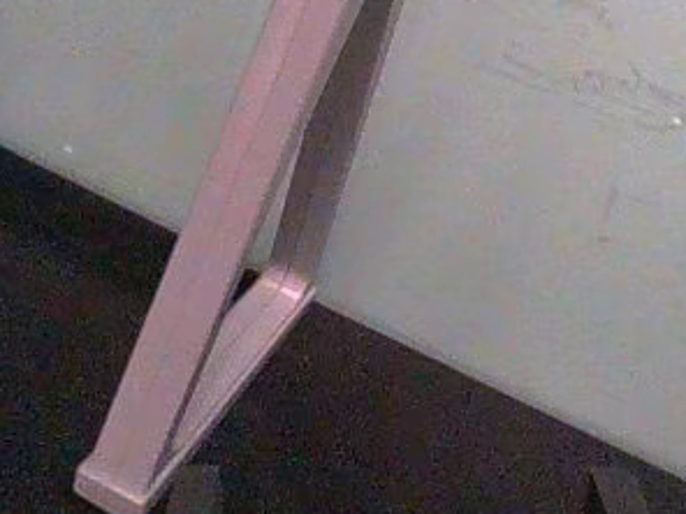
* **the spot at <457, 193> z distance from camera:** 41.4 cm.
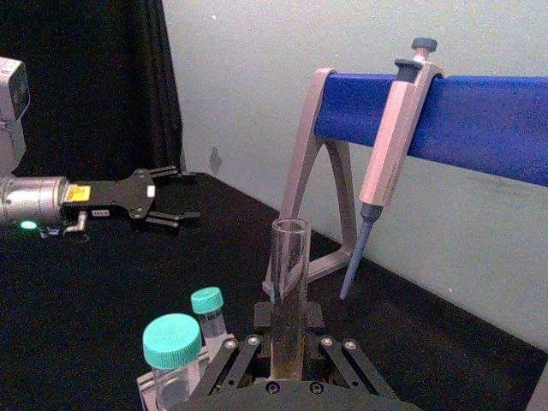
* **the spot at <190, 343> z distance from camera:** 19.5 cm.
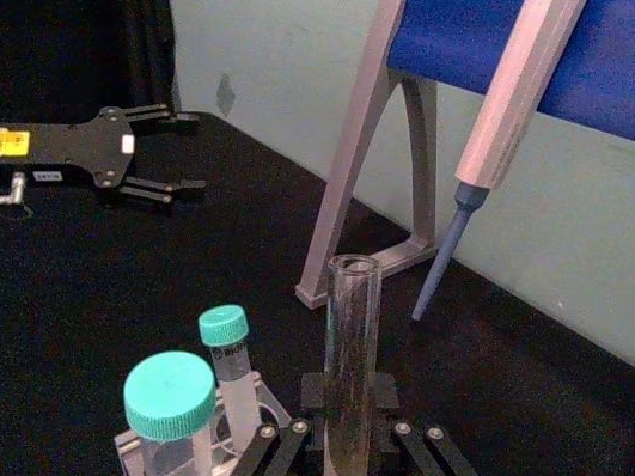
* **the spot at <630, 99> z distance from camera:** 22.0 cm.
